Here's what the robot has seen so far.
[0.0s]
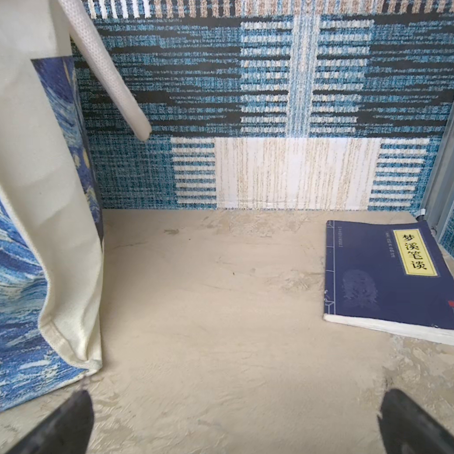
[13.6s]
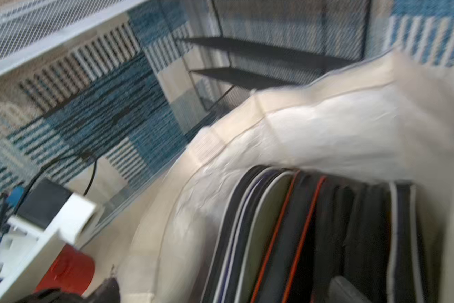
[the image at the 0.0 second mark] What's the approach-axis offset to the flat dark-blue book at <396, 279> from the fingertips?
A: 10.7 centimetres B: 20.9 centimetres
B
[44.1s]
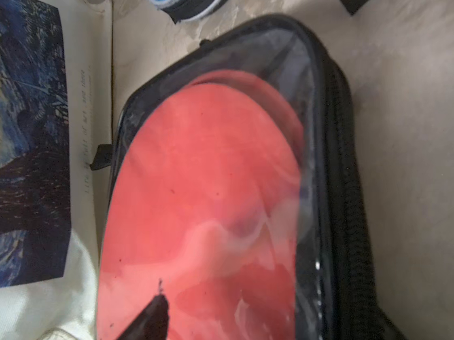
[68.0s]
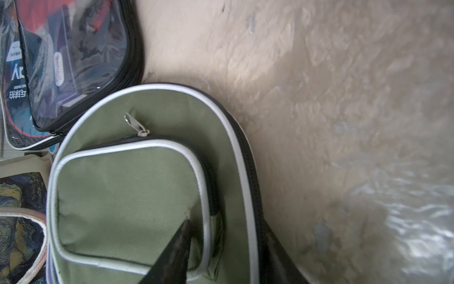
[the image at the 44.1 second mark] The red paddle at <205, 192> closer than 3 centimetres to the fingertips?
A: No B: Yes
A
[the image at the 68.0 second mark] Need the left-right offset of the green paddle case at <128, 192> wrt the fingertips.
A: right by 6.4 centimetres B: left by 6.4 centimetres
B
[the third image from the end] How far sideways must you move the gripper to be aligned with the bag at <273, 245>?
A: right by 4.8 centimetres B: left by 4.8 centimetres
A
